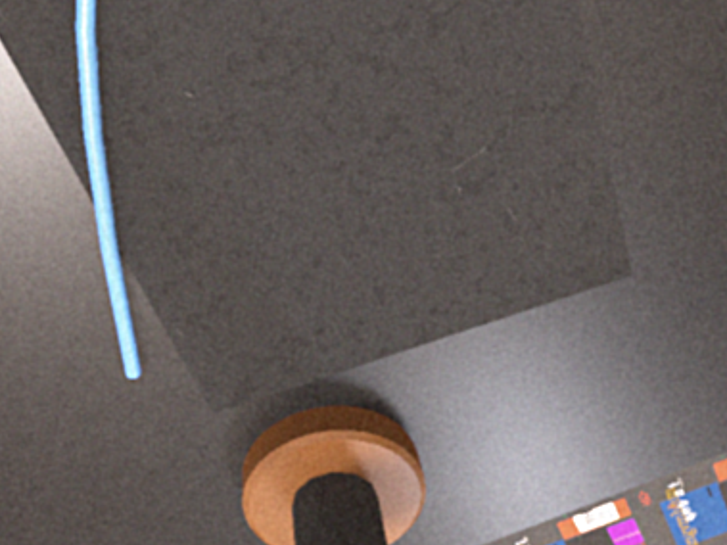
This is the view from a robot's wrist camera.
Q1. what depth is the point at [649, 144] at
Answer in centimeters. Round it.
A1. About 39 centimeters.

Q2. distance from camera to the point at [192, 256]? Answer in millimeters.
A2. About 385 millimeters.

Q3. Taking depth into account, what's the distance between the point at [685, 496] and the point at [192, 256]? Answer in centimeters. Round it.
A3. About 133 centimeters.

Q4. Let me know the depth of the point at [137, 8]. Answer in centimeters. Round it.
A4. About 33 centimeters.

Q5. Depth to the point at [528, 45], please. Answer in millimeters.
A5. About 355 millimeters.

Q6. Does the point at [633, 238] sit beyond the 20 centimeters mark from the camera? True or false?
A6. True.

